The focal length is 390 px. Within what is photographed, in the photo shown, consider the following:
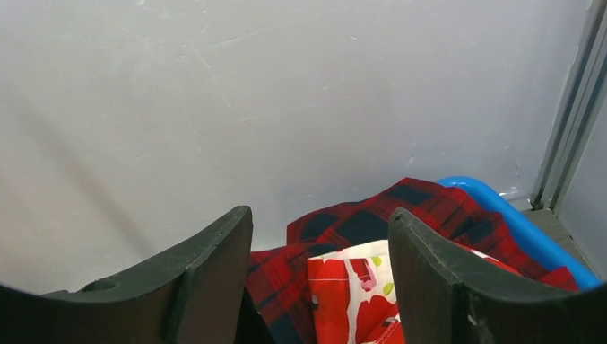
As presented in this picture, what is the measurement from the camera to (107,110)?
400 millimetres

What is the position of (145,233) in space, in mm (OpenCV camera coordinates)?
(-211, 82, 533)

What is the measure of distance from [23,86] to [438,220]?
41.5 centimetres

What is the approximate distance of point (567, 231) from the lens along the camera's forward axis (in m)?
0.531

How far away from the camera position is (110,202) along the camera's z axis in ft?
1.603

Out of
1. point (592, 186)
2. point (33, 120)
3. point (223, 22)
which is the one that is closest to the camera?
point (223, 22)

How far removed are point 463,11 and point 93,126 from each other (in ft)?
1.273

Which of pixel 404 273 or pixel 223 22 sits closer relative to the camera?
pixel 404 273

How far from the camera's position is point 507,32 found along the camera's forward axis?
0.380 meters

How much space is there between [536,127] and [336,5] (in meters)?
0.308

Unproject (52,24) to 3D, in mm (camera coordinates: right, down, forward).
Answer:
(-213, -125, 338)

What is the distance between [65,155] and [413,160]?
15.91 inches

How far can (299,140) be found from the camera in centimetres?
44.9

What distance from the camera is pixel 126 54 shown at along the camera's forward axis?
14.23 inches

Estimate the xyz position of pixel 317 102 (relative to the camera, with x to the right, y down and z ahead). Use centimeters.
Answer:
(1.6, -7.4, 41.6)

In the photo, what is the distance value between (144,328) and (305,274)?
0.198m

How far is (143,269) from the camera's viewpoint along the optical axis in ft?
0.291

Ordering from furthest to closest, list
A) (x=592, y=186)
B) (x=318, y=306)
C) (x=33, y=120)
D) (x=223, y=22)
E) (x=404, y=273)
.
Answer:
(x=592, y=186), (x=33, y=120), (x=223, y=22), (x=318, y=306), (x=404, y=273)

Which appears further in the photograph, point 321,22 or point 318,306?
point 321,22

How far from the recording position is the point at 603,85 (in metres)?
0.406

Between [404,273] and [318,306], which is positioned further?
[318,306]

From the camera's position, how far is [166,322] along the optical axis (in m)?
0.072

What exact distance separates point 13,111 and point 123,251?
236 mm
